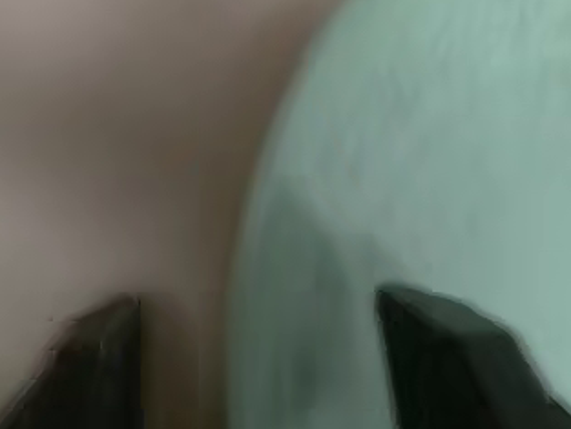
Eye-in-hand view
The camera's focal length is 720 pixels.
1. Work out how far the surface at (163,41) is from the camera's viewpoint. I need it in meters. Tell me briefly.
0.121 meters.
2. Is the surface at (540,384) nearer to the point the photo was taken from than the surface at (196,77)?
yes
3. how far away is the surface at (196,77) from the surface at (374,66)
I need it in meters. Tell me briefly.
Estimated: 0.029 meters.
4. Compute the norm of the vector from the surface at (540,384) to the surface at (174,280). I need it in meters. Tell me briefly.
roughly 0.051 meters
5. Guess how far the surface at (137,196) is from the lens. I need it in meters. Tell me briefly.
Depth: 0.108 meters.
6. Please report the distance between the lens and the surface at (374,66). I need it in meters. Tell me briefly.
Looks like 0.122 meters.
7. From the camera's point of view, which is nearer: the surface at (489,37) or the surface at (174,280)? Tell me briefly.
The surface at (174,280) is the nearer one.
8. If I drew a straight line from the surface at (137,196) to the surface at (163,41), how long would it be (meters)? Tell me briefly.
Around 0.029 meters.
